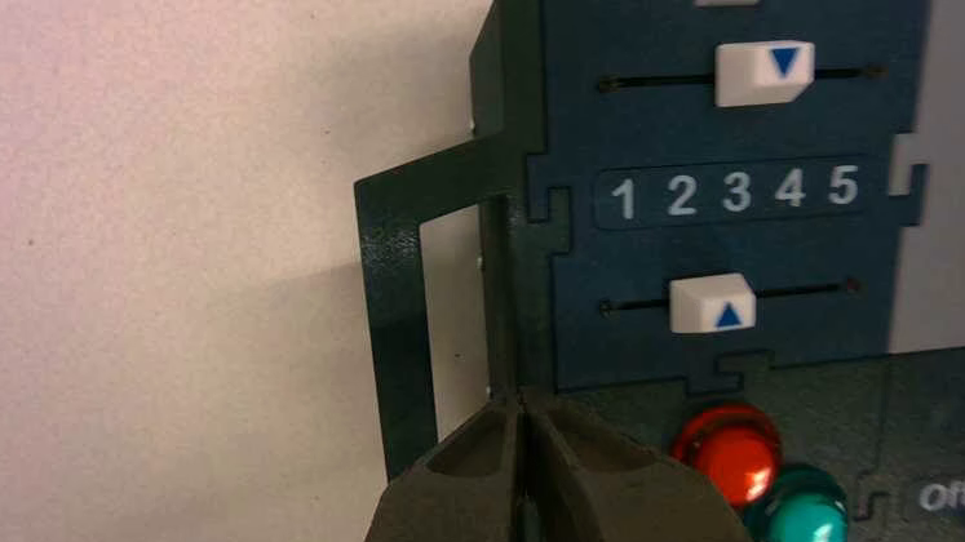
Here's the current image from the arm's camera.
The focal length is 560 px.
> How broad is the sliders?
2.1 cm
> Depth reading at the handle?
14.4 cm
